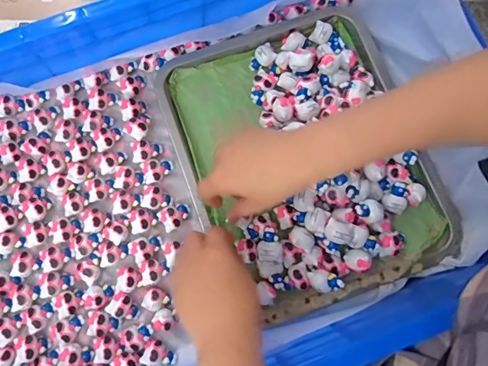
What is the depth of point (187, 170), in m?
0.414
